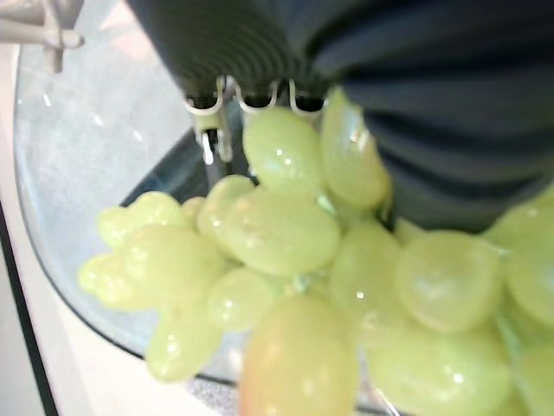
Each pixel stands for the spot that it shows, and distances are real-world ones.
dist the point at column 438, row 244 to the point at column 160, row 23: 3.4 inches.
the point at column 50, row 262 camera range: 10.4 inches.
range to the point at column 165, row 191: 8.4 inches.
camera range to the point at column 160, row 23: 2.4 inches.
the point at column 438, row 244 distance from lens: 2.8 inches.
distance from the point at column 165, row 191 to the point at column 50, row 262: 6.3 inches.
